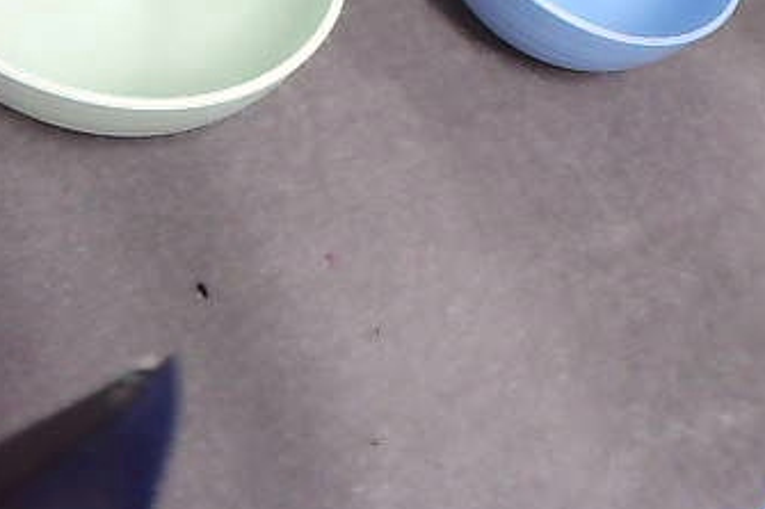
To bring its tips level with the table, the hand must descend 20 centimeters.
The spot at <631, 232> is 0 centimeters above the table.
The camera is 31 centimeters above the table.
